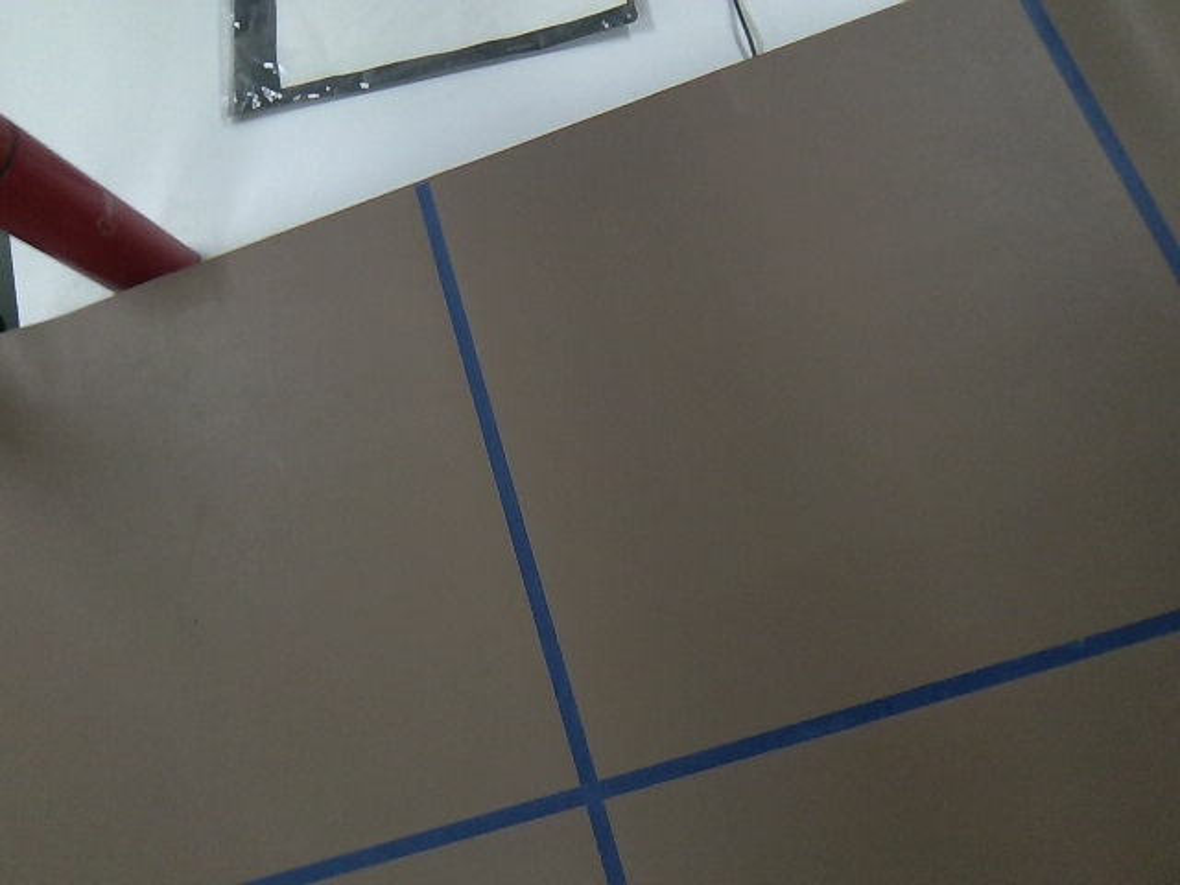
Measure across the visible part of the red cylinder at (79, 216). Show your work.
Actual size ≈ 5.5 cm
Edges: (50, 257), (101, 187)
Apparent size = √((101 - 50)² + (257 - 187)²) = 87 px
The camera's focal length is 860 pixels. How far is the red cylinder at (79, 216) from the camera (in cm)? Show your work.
Depth = focal length × actual size / apparent size = 860 × 5.5 / 87 = 54.4 cm
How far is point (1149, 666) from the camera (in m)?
0.43
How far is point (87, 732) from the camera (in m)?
0.52
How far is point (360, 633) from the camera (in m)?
0.50
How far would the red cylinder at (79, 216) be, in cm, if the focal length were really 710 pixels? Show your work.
Depth = focal length × actual size / apparent size = 710 × 5.5 / 87 = 44.9 cm
